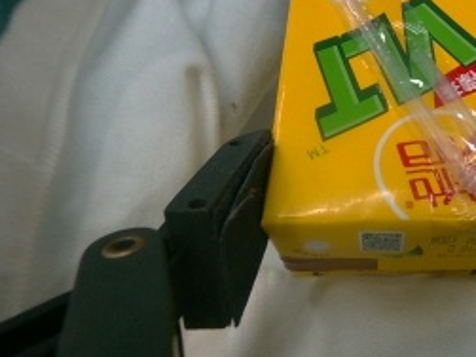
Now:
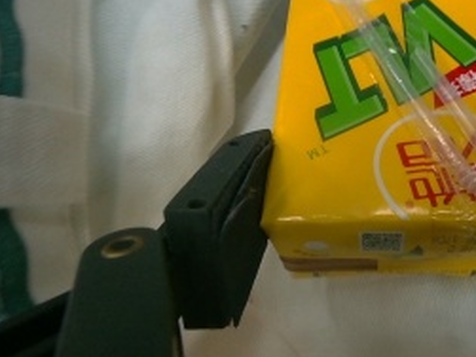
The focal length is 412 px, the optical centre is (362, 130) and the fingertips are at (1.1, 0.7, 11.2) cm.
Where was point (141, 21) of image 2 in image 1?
[125, 92]
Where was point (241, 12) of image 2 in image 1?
[230, 86]
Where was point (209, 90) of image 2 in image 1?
[191, 163]
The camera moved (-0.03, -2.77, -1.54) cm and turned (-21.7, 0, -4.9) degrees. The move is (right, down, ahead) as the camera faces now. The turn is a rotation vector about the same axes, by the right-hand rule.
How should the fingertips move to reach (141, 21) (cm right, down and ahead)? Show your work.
Same point in image 1: (125, 92)
Lens distortion: small
Corrected for the turn = (125, 92) rotated by (21.7, 0, 4.9) degrees = (106, -104)
Parallax in y = -104 - 21 = -125 px
Pixels from centre = -104 - 130 = -234 px
Depth = (focal length * move down - pixels from centre * move ahead) / parallax = (412 * (-2.77) - (-234) * (-1.54)) / (-125) = (-1141.24 - 360.36) / (-125) = -1501.6 / (-125) = 12.0 cm
Right of the camera = (x - centre x) * depth / focal length = (141 - 362) * 12.0 / 412 = -6.4 cm
Down from the camera = (y - centre y) * depth / focal length = (21 - 130) * 12.0 / 412 = -3.2 cm
Offset = (right, down, depth) - fingertips = (-6.4, -3.2, 12.0) - (1.1, 0.7, 11.2) = (-7.5, -3.9, 0.8) cm
Would the fingertips close on that exact spot? no
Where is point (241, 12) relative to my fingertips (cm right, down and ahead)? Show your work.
Same point in image 1: (230, 86)
Lens distortion: small
Corrected for the turn = (230, 86) rotated by (21.7, 0, 4.9) degrees = (225, -100)
Parallax in y = -100 - 12 = -112 px
Pixels from centre = -100 - 130 = -230 px
Depth = (focal length * move down - pixels from centre * move ahead) / parallax = (412 * (-2.77) - (-230) * (-1.54)) / (-112) = (-1141.24 - 354.2) / (-112) = -1495.44 / (-112) = 13.4 cm
Right of the camera = (x - centre x) * depth / focal length = (241 - 362) * 13.4 / 412 = -3.9 cm
Down from the camera = (y - centre y) * depth / focal length = (12 - 130) * 13.4 / 412 = -3.8 cm
Offset = (right, down, depth) - fingertips = (-3.9, -3.8, 13.4) - (1.1, 0.7, 11.2) = (-5.0, -4.5, 2.2) cm
Would the fingertips close on that exact spot? no
